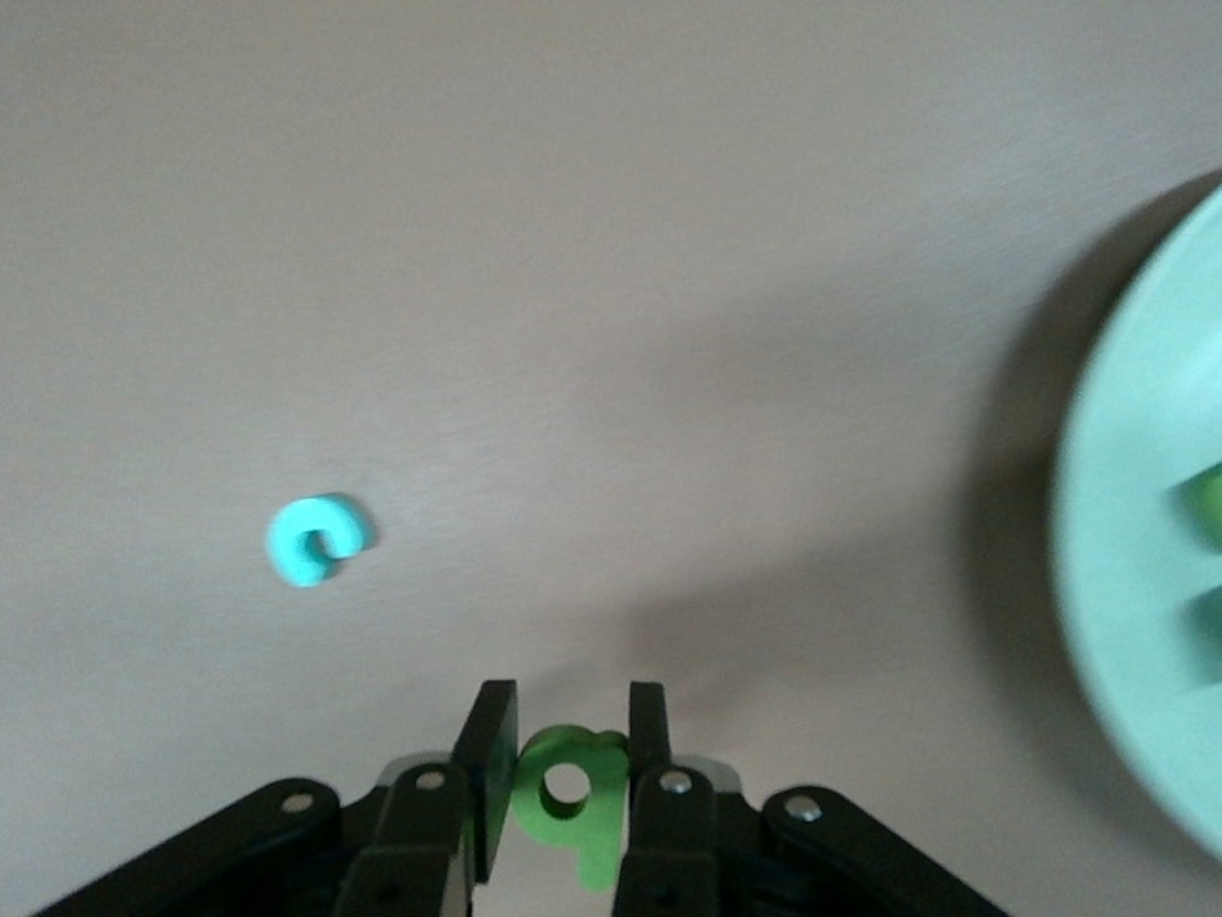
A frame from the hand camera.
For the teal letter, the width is 2.8 cm.
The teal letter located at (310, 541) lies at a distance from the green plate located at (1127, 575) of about 21.4 cm.
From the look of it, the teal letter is 20.6 cm from the camera.
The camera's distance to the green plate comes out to 18.3 cm.
